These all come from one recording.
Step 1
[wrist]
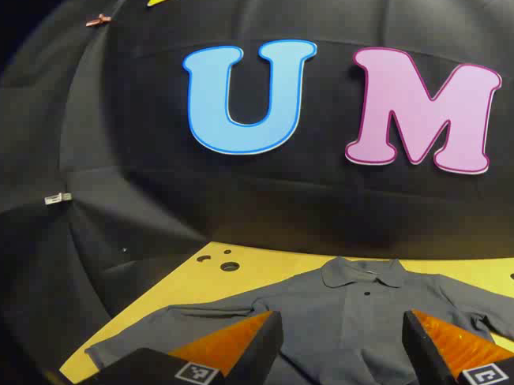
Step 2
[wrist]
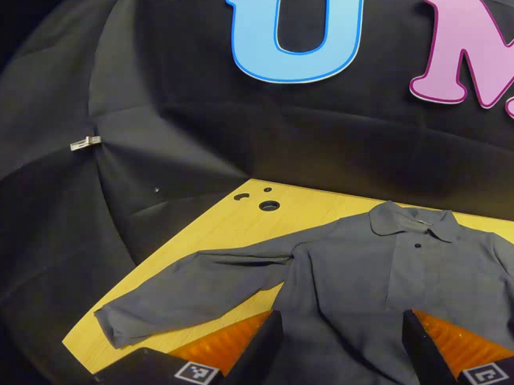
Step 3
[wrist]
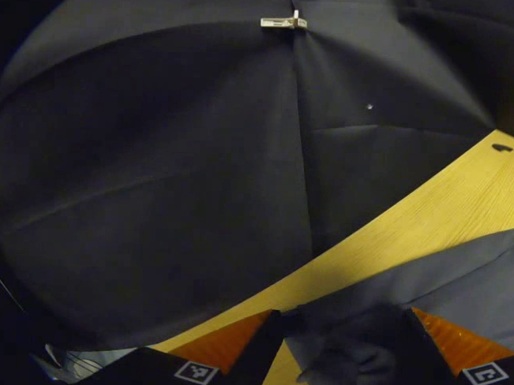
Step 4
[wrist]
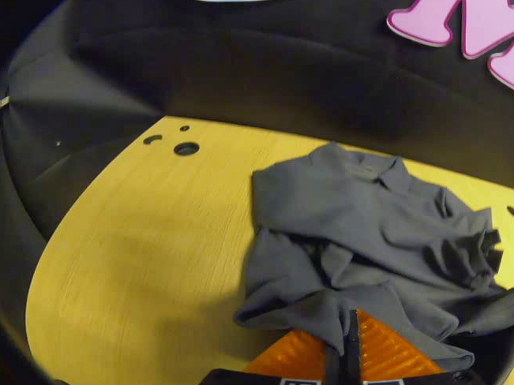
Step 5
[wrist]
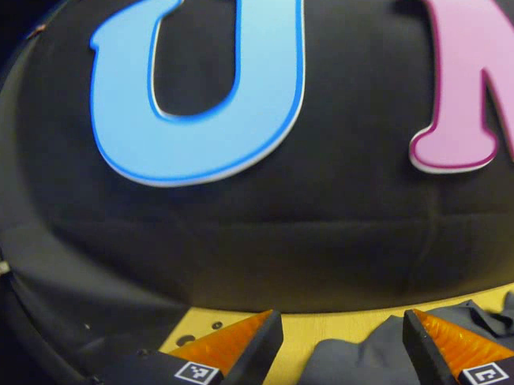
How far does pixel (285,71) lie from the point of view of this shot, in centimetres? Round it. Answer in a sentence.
The range from the camera to pixel (285,71) is 23 centimeters.

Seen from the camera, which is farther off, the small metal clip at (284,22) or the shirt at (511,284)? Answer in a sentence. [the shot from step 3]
Between the small metal clip at (284,22) and the shirt at (511,284), the more distant from the lens is the small metal clip.

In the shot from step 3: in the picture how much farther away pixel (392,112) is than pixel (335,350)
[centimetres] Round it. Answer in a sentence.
How much farther pixel (392,112) is than pixel (335,350) from the camera: 35 centimeters.

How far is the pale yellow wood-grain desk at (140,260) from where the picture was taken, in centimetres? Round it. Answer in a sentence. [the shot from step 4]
Measured from the camera, the pale yellow wood-grain desk at (140,260) is 31 centimeters away.

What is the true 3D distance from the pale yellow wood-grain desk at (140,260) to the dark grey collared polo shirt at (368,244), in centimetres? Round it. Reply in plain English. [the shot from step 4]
Straight-line distance, the pale yellow wood-grain desk at (140,260) to the dark grey collared polo shirt at (368,244): 31 centimeters.

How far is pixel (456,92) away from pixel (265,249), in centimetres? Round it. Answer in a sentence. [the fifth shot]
Measured point to point, pixel (456,92) and pixel (265,249) are 32 centimeters apart.

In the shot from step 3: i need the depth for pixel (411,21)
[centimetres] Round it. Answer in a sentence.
The depth of pixel (411,21) is 34 centimeters.

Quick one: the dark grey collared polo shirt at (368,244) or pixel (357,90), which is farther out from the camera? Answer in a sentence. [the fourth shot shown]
As for pixel (357,90) and the dark grey collared polo shirt at (368,244), the farther away is pixel (357,90).

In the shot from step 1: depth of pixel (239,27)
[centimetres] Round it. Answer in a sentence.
In camera coordinates, pixel (239,27) has a depth of 49 centimeters.

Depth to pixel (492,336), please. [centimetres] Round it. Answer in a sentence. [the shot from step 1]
Pixel (492,336) sits 24 centimeters from the camera.

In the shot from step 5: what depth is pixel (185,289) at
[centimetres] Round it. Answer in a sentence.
Pixel (185,289) lies at roughly 43 centimeters from the camera.

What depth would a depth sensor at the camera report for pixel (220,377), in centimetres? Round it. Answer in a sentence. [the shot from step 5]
The camera's distance to pixel (220,377) comes out to 7 centimeters.

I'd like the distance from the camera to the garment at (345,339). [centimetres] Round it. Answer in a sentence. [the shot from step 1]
The depth of the garment at (345,339) is 36 centimeters.

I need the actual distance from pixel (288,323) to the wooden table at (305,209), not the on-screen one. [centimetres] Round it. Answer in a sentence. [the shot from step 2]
The 3D distance between pixel (288,323) and the wooden table at (305,209) comes to 37 centimeters.

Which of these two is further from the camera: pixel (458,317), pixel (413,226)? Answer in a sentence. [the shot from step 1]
Of the two, pixel (458,317) and pixel (413,226), the farther is pixel (413,226).

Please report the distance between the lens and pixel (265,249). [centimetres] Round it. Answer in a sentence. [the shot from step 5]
The distance between the lens and pixel (265,249) is 33 centimeters.

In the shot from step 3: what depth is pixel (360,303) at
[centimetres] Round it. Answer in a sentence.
In camera coordinates, pixel (360,303) has a depth of 15 centimeters.

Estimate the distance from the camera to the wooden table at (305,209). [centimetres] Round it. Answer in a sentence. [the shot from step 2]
The range from the camera to the wooden table at (305,209) is 64 centimeters.

